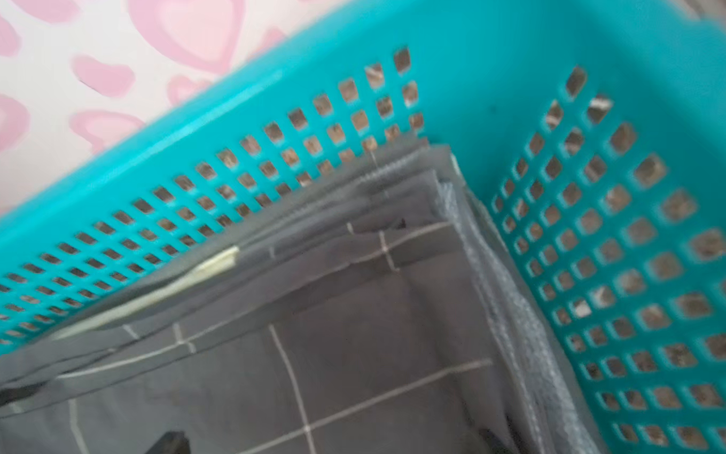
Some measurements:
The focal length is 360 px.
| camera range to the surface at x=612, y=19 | 101 millimetres. |
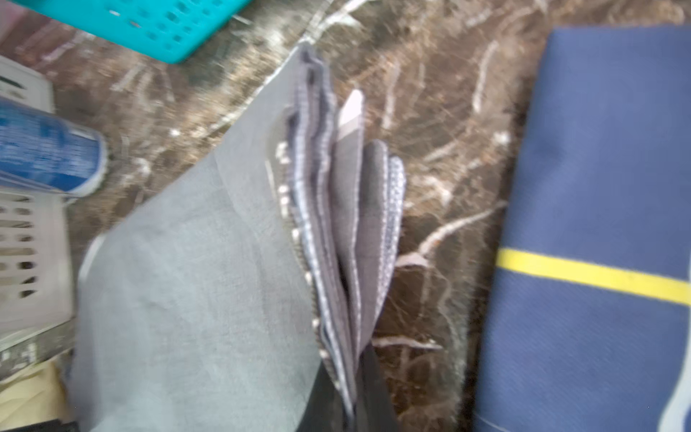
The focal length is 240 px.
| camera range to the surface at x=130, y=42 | 185 millimetres. |
